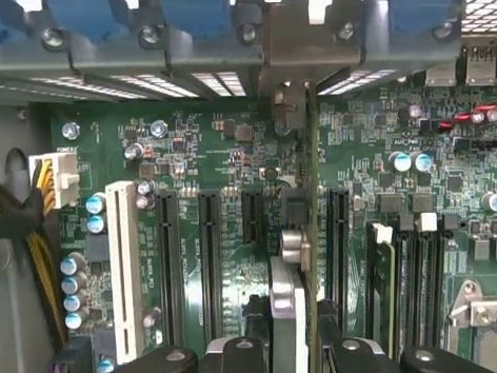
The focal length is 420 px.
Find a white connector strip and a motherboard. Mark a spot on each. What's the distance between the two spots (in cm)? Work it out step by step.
White connector strip: pixel (121, 192), depth ≈ 18.6 cm
Motherboard: pixel (485, 187), depth ≈ 20.1 cm
Gap across the image ≈ 17.2 cm
Depth gap = 20.1 − 18.6 = 1.5 cm
Straight-line distance = √(gap across the image² + depth gap²) = √(17.2² + 1.5²) = 17.3 cm
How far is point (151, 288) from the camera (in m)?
0.205
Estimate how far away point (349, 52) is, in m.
0.089
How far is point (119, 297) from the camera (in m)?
0.193
